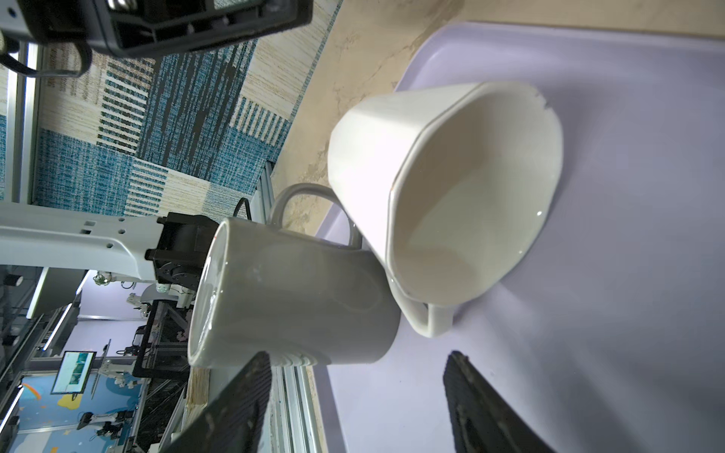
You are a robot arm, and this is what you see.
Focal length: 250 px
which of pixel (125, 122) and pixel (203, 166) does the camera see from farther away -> Probably pixel (203, 166).
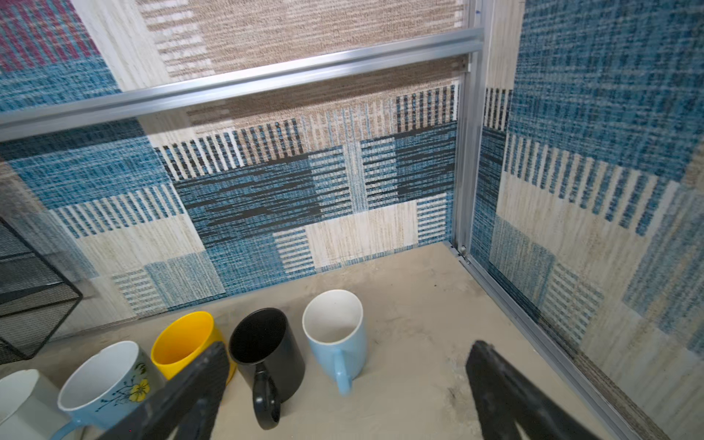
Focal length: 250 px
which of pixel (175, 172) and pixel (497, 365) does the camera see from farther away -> Probably pixel (175, 172).
